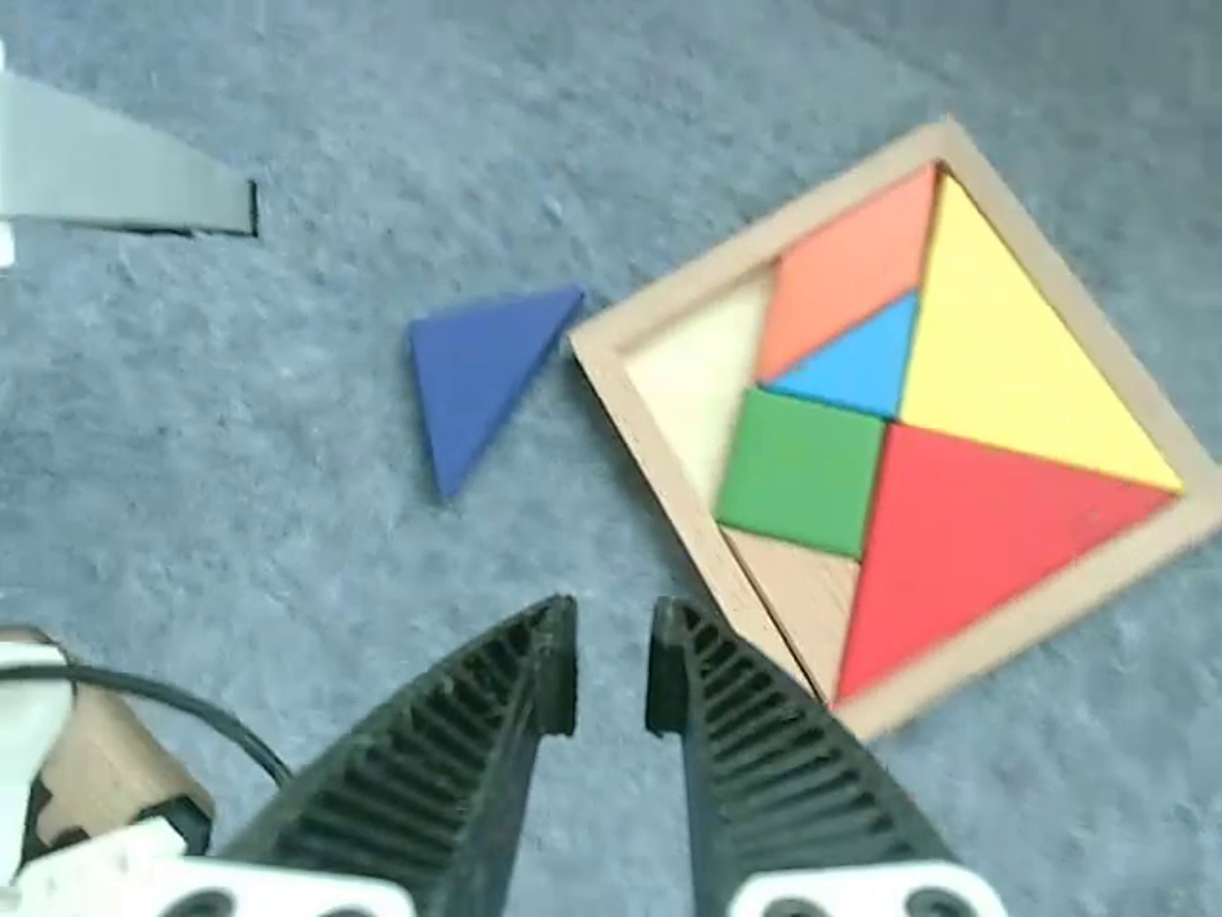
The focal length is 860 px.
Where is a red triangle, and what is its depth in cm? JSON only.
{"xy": [974, 520], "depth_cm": 20.8}
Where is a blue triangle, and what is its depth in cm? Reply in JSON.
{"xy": [482, 352], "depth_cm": 22.7}
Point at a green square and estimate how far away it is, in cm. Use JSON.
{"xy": [804, 457], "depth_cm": 21.4}
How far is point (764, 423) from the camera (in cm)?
21.6
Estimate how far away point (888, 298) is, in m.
0.221
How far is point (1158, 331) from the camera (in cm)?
22.3
